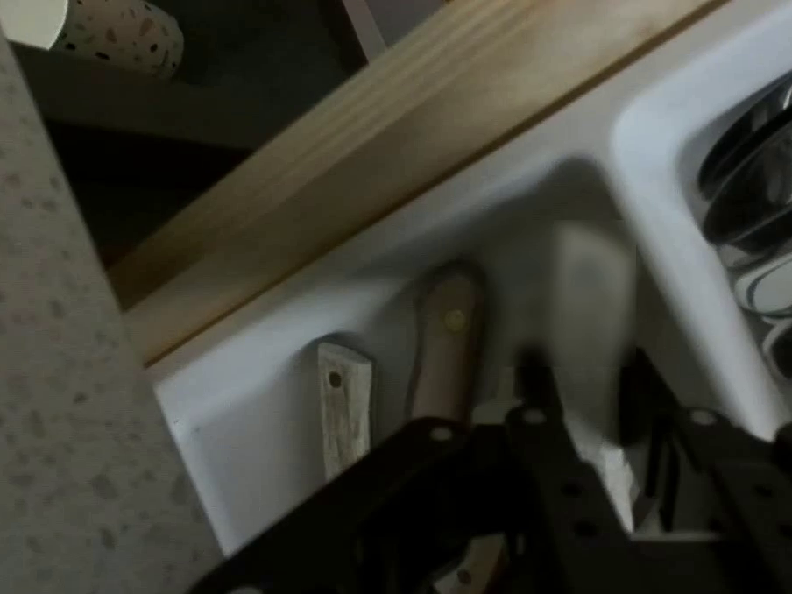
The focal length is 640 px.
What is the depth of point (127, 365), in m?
0.102
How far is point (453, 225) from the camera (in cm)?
17.1
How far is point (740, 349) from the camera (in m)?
0.164
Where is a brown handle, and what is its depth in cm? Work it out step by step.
Pixel: (453, 299)
Endpoints: (418, 339), (479, 345)
Size in the image = sqrt((479 - 418)^2 + (345 - 339)^2) = 61 px
Actual size: about 1.9 cm
Distance = focal length * actual size / size in the image = 640 * 1.9 / 61 = 19.9 cm
